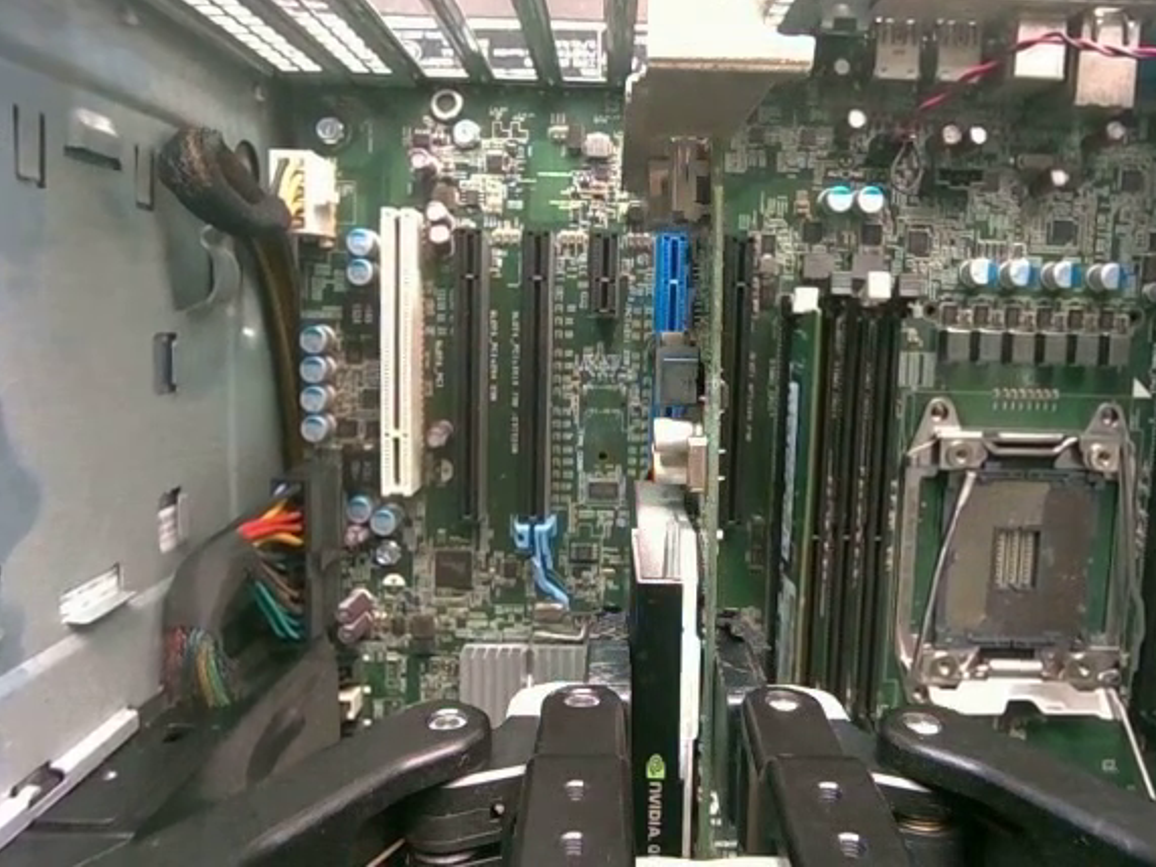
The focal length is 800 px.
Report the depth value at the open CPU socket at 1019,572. 25.9 centimetres
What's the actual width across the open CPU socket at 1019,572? 7.9 centimetres
